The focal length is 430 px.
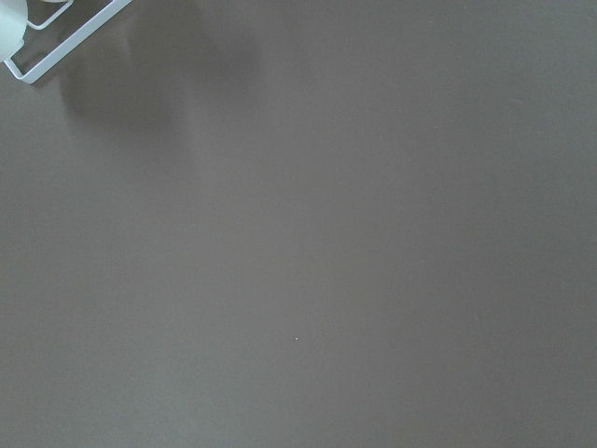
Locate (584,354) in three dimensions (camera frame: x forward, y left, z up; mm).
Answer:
(376, -248, -111)

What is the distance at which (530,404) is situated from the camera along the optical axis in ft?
1.247

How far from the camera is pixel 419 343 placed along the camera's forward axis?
15.16 inches

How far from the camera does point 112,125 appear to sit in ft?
1.302

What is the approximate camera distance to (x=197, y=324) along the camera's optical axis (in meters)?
0.398

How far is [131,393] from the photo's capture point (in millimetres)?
404

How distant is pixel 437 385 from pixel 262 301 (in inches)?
6.77

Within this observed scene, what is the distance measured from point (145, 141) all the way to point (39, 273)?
0.525 ft

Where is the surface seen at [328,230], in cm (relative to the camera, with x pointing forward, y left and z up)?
(38.7, -2.7, -0.3)

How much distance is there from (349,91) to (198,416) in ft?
1.067

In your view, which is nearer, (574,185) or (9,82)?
(574,185)

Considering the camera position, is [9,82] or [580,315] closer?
[580,315]

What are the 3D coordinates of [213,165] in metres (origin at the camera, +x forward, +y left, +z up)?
(0.392, 0.077, 0.055)

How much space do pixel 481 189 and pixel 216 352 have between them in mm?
277

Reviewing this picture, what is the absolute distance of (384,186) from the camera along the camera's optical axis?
38.2cm

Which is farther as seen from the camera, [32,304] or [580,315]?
[32,304]

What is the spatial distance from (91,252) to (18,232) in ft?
0.243

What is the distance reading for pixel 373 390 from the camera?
1.277 ft

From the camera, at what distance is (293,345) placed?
393 mm

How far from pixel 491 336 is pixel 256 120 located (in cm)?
28.1

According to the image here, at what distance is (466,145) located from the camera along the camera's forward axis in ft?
1.235
